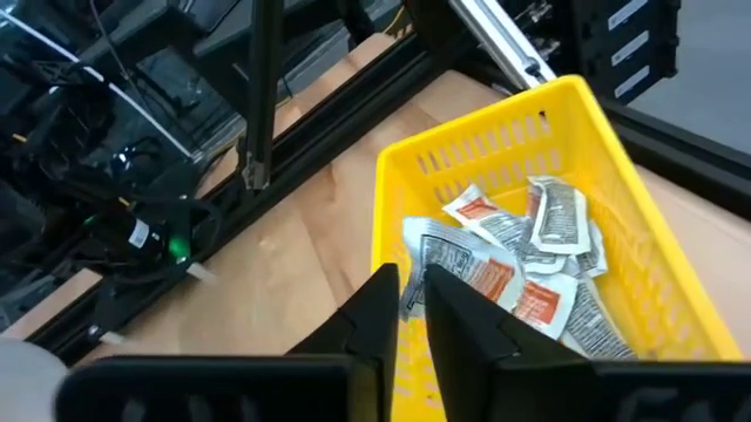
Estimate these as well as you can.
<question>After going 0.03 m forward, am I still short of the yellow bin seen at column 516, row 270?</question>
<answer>Yes.</answer>
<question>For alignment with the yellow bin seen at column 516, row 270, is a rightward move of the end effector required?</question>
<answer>Yes.</answer>
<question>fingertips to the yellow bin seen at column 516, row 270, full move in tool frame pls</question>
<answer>0.056 m to the right, 0.032 m down, 0.067 m forward.</answer>
